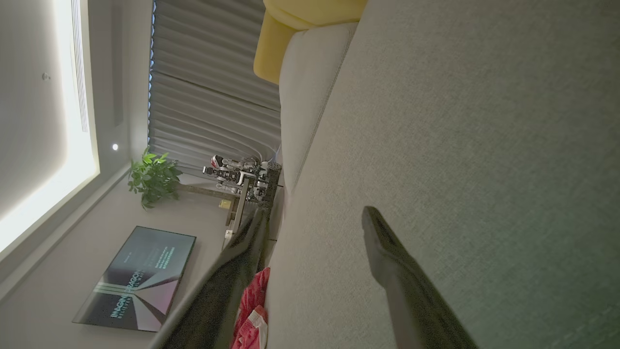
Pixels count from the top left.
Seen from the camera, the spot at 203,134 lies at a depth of 3907 millimeters.
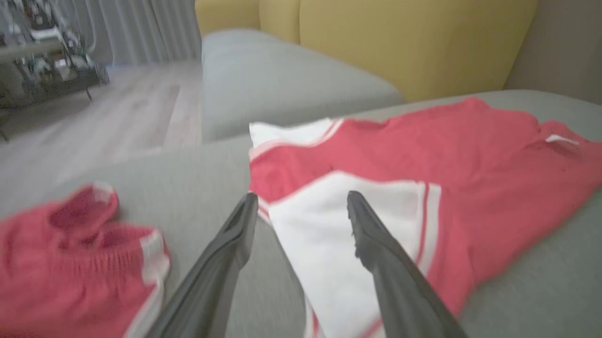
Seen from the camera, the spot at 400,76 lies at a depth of 694 millimeters.
